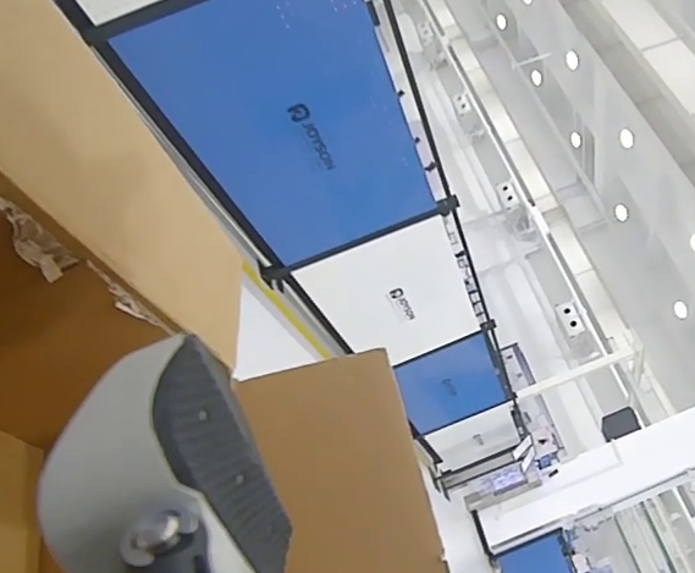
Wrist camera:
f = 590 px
Operator: How distant is the surface at (557,495) from the surface at (497,124)?
Robot: About 7.91 metres, straight-line.
Operator: If I'm looking through this camera, how far away is the surface at (689,373)?
Robot: I'd estimate 9.59 metres.
Operator: Is the surface at (557,495) farther from the camera than the surface at (497,124)? Write 1 for yes and 0 for no.
Robot: 0
Operator: how about the surface at (155,88), is it farther than 1 metre from the camera
Write 1 for yes and 0 for no.
Robot: 1
Operator: Answer this for the image: the surface at (4,142) closer to the camera than the surface at (591,467)? Write 1 for yes and 0 for no.
Robot: 1
Operator: Checking: how far is the surface at (12,161) from my camera right now?
Robot: Around 0.34 metres.
Operator: Next, the distance between the surface at (12,161) and the surface at (4,142).
Robot: Looks like 0.01 metres.
